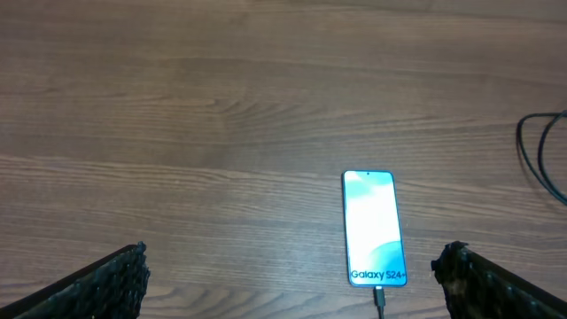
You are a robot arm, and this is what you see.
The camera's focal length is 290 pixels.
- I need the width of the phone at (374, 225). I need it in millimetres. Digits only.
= 77
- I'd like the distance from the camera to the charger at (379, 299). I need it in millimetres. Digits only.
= 361
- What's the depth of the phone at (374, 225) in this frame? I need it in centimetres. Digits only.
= 39.6
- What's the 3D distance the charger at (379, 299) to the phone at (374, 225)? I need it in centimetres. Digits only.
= 9.3
